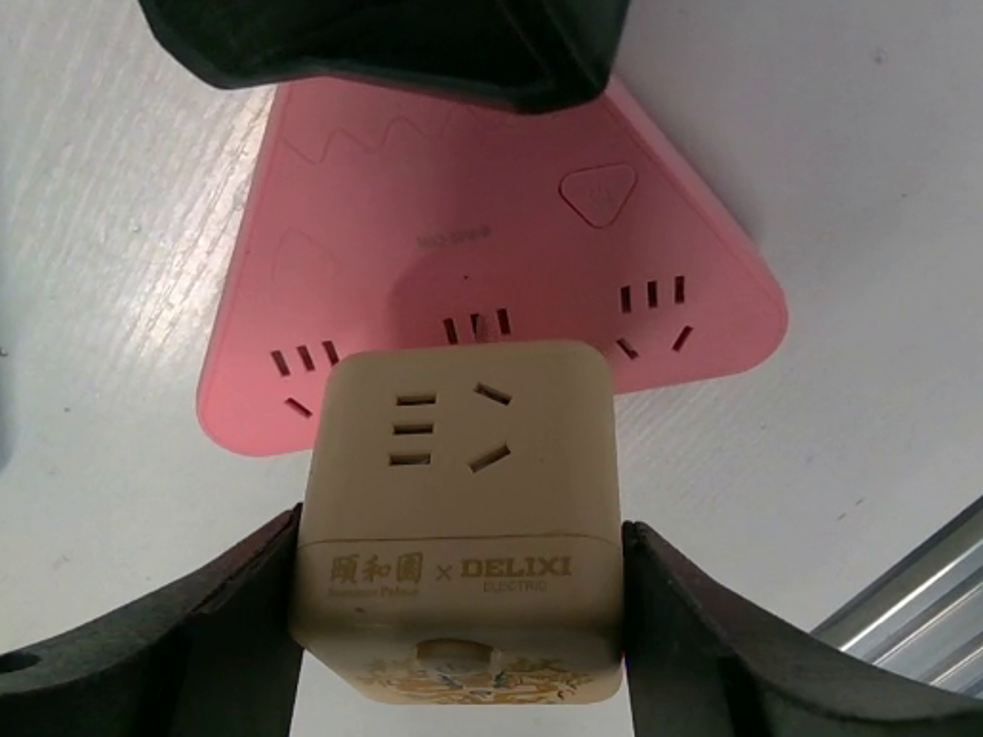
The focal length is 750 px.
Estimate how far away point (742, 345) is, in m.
0.184
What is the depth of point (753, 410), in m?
0.229
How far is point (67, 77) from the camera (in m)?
0.174
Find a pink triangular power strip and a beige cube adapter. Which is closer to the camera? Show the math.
Pink triangular power strip: pixel (412, 219), depth: about 15.8 cm
Beige cube adapter: pixel (458, 581), depth: about 11.7 cm
Comparison: 11.7 < 15.8
Closer: beige cube adapter
